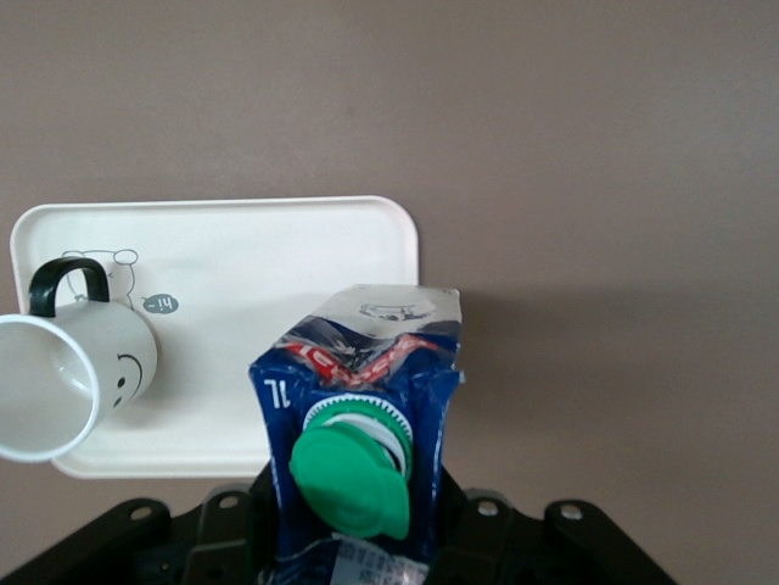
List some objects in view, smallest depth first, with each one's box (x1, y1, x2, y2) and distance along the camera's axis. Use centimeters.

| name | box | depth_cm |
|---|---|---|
| white mug | [0, 257, 157, 462] | 36.2 |
| white tray | [11, 196, 419, 478] | 36.9 |

